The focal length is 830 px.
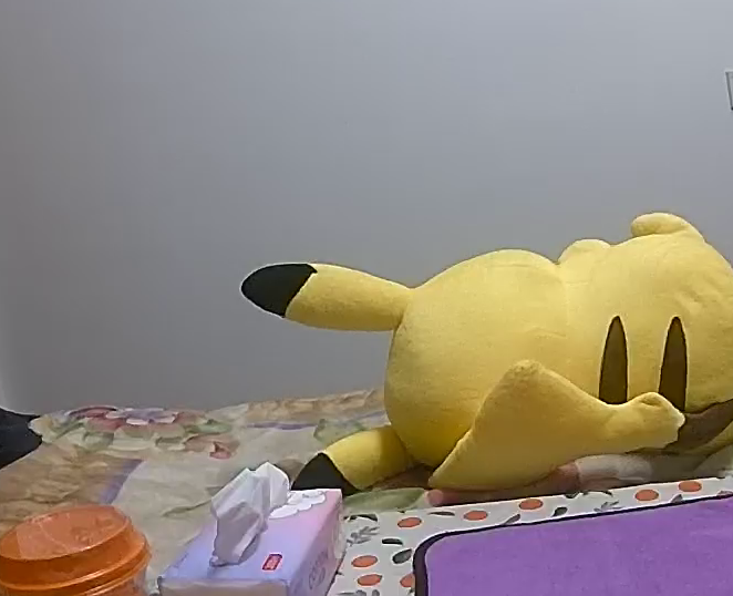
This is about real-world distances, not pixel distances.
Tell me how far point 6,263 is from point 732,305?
68.99 inches

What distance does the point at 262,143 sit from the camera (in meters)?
1.852

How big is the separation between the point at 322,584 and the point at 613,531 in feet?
0.744

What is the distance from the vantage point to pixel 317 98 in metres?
1.827

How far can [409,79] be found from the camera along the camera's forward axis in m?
1.803

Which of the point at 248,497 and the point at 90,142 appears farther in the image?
the point at 90,142

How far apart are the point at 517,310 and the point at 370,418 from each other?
33.7 centimetres

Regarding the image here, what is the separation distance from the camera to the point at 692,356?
29.05 inches

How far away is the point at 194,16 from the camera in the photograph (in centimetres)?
182.4

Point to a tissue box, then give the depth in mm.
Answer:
(256, 587), 483 mm

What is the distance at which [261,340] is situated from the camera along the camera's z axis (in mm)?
1918

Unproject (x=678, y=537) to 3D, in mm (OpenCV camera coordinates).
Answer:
(233, 174, 565)

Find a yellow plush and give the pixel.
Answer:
[556,353]

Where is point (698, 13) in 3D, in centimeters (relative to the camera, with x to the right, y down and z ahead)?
(74.5, -67.6, 171.5)

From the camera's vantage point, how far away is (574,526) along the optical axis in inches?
24.25

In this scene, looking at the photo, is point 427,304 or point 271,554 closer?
point 271,554

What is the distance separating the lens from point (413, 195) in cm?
183.9

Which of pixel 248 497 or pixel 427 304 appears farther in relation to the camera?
pixel 427 304

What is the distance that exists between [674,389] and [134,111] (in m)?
1.502
